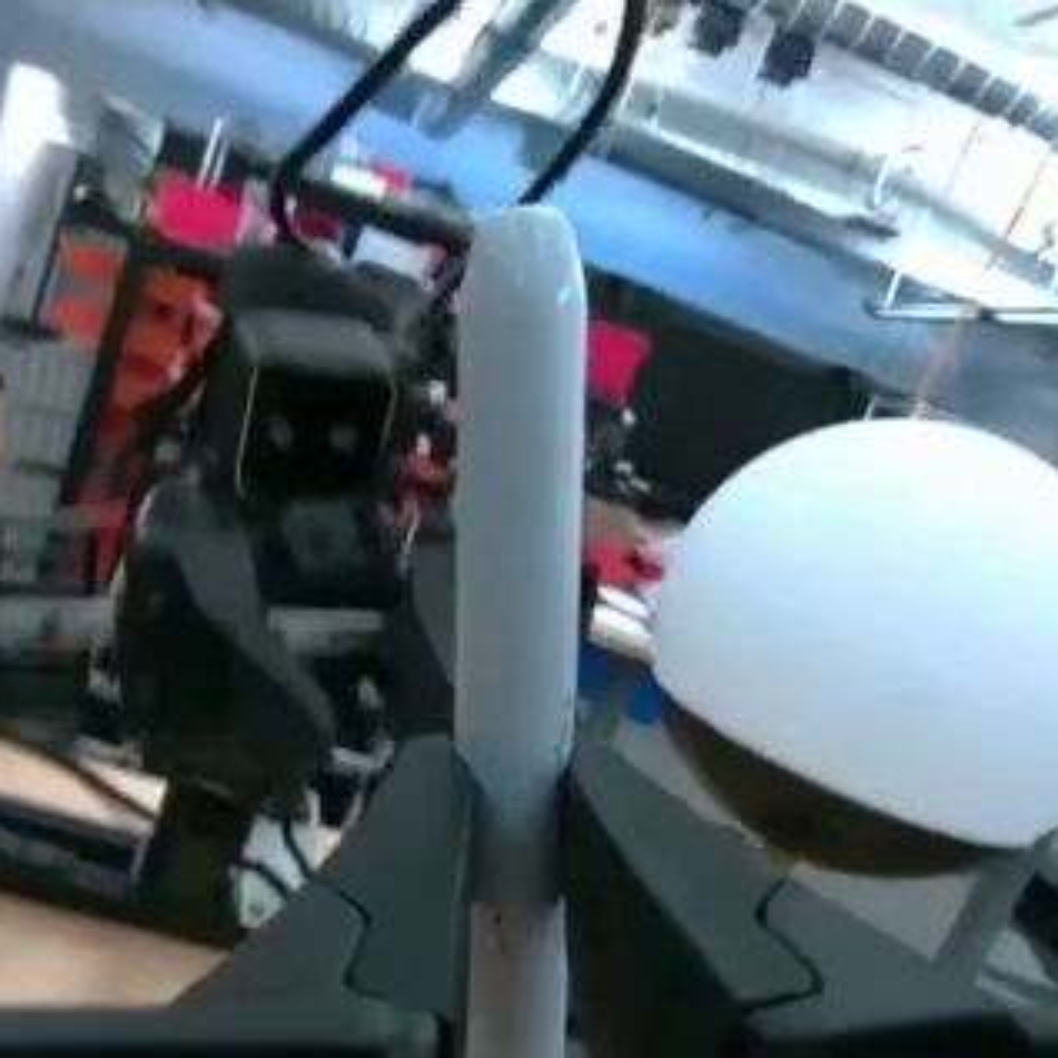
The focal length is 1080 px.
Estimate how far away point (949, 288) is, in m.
4.772
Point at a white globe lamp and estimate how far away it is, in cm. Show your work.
Pixel: (902, 625)
Edges: (901, 422), (901, 872)
Size in the image = 872 - 422 = 450 px
Real size: about 18.2 cm
Depth = focal length * real size / size in the image = 1080 * 18.2 / 450 = 43.7 cm
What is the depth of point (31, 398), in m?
2.662
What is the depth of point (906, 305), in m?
4.808
